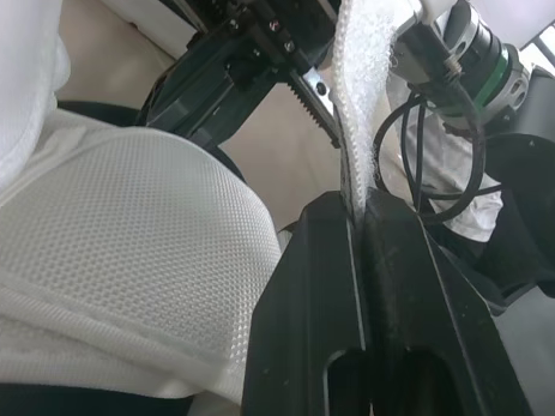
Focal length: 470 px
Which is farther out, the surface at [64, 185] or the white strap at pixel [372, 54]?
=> surface at [64, 185]
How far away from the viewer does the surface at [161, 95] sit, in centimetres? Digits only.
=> 17.6
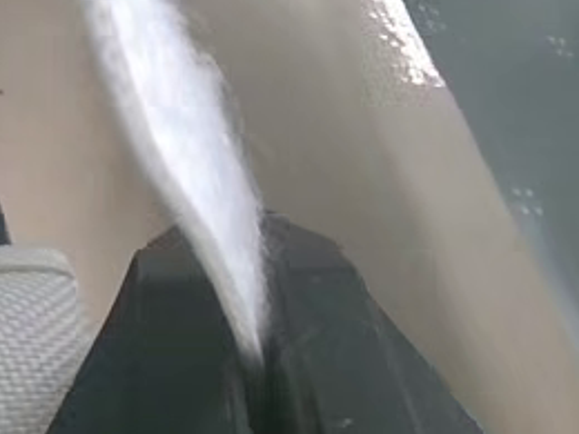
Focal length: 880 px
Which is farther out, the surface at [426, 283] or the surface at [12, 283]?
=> surface at [426, 283]
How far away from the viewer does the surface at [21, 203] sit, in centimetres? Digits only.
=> 18.0
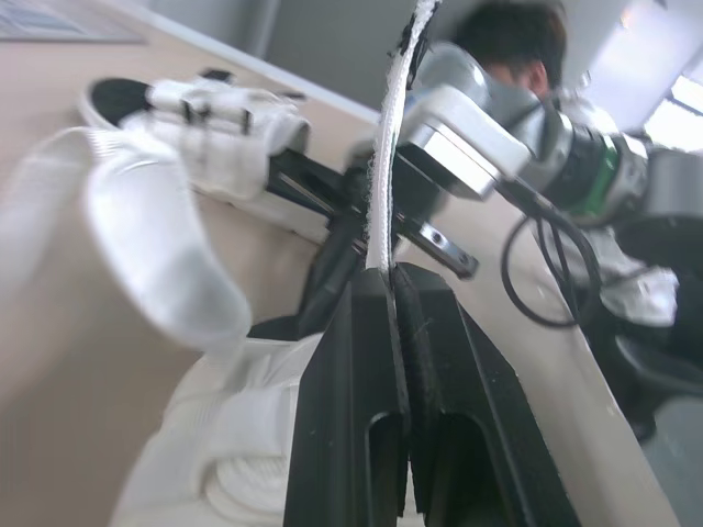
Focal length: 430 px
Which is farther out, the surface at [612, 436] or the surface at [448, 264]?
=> surface at [612, 436]
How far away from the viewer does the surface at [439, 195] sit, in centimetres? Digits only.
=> 22.0
